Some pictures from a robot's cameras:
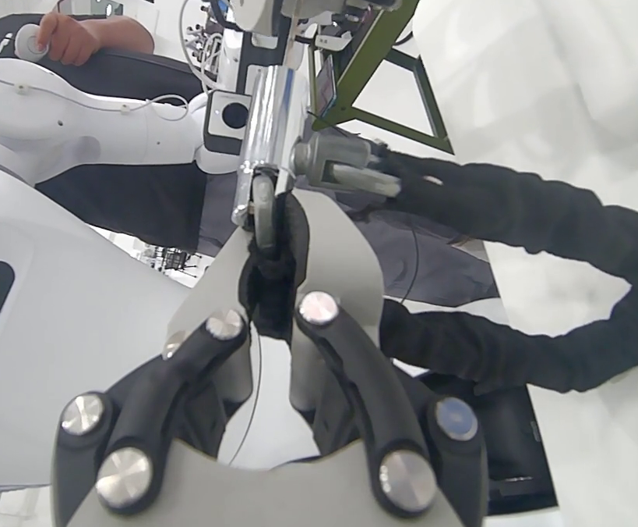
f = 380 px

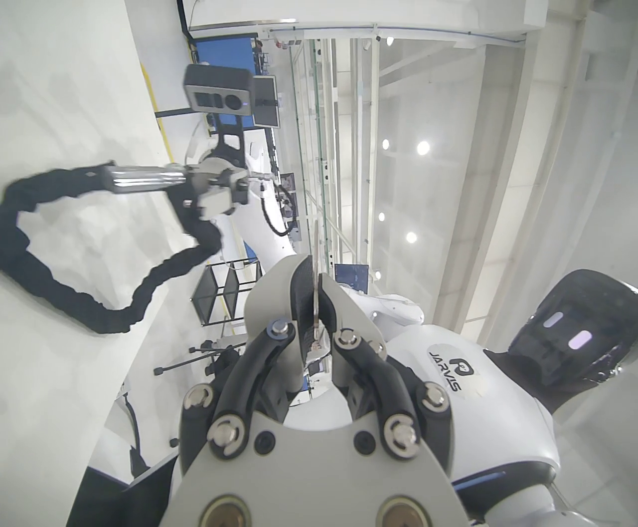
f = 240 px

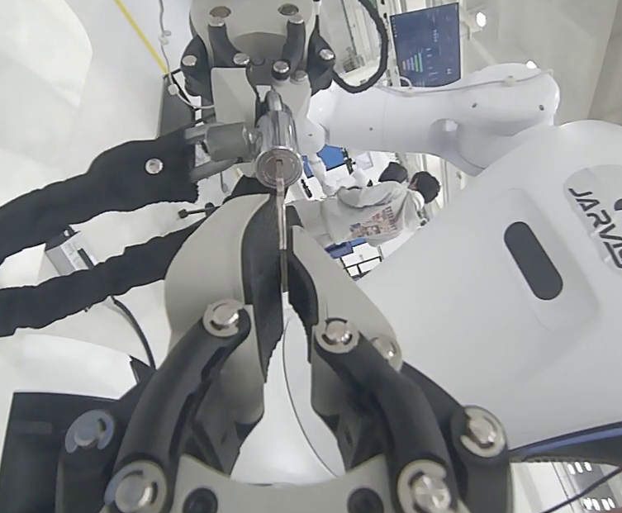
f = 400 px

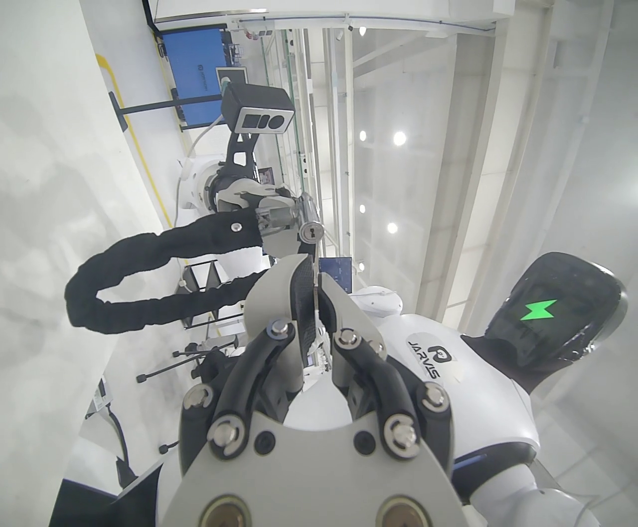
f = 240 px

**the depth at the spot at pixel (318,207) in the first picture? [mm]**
Along the camera's viewing axis, the spot at pixel (318,207) in the first picture is 108mm out.

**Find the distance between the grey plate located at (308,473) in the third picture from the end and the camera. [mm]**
In camera coordinates, the grey plate located at (308,473) in the third picture from the end has a depth of 52mm.

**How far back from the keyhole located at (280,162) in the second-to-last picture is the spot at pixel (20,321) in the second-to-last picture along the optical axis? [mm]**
The camera's distance to the spot at pixel (20,321) in the second-to-last picture is greater than its distance to the keyhole located at (280,162) in the second-to-last picture by 120mm.

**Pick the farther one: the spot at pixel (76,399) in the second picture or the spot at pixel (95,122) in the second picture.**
Of the two, the spot at pixel (76,399) in the second picture and the spot at pixel (95,122) in the second picture, the farther is the spot at pixel (95,122) in the second picture.

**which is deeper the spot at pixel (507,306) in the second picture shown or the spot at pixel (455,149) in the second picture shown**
Between the spot at pixel (507,306) in the second picture shown and the spot at pixel (455,149) in the second picture shown, the object deeper in the scene is the spot at pixel (507,306) in the second picture shown.

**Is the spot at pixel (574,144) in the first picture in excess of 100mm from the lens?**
Yep

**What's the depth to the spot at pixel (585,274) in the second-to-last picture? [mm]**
The camera is separated from the spot at pixel (585,274) in the second-to-last picture by 287mm.

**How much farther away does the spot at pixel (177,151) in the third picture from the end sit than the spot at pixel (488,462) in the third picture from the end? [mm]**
The extra depth of the spot at pixel (177,151) in the third picture from the end over the spot at pixel (488,462) in the third picture from the end is 2231mm.

